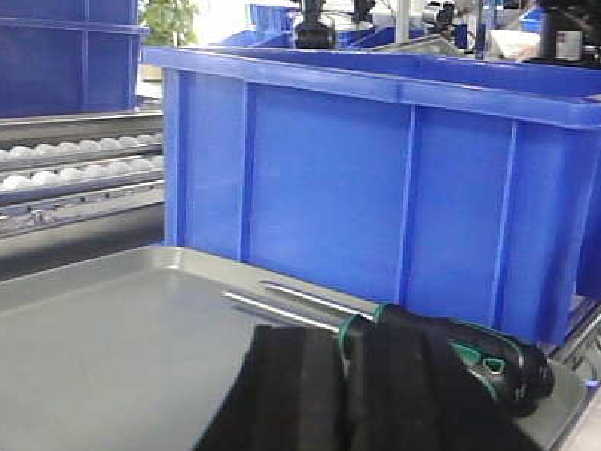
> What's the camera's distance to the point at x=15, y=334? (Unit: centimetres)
44.9 centimetres
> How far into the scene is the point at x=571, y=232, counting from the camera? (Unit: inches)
17.1 inches
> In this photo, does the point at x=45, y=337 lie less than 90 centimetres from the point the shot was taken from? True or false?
True
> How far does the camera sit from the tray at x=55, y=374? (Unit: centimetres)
40.7 centimetres
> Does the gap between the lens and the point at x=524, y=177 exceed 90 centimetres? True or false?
False
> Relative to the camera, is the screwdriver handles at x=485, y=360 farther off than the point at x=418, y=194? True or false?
False
